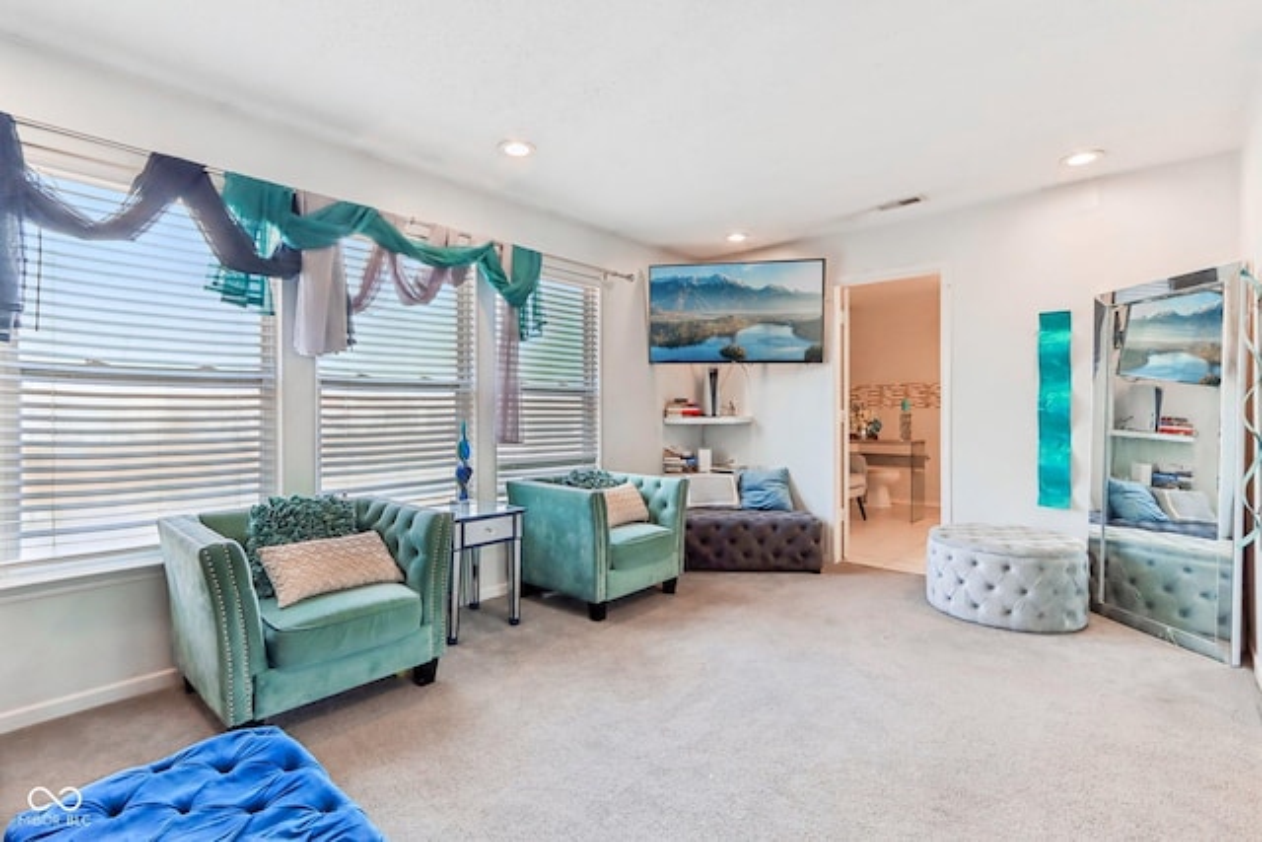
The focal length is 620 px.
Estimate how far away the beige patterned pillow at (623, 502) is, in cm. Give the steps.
Edge pixels: (606, 517), (648, 508)
Actual size ≈ 27.7 cm
Size in pixels = √((648 - 606)² + (517 - 508)²) = 43 px
Distance = focal length · actual size / size in pixels = 620 · 27.7 / 43 = 399.4 cm
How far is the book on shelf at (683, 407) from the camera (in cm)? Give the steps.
Edge pixels: (663, 409), (702, 409)
Actual size ≈ 34.2 cm
Size in pixels = 702 - 663 = 39 px
Distance = focal length · actual size / size in pixels = 620 · 34.2 / 39 = 543.7 cm
